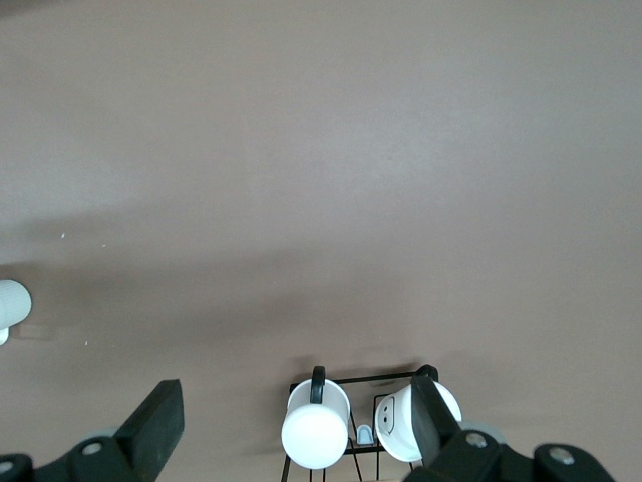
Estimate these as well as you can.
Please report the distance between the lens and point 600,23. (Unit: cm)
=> 55.7 cm
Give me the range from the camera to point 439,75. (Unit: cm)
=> 57.6 cm
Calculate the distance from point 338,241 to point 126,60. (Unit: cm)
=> 42.9 cm
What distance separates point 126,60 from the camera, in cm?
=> 59.1 cm
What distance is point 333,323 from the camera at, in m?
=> 0.635 m
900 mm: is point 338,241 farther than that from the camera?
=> nope
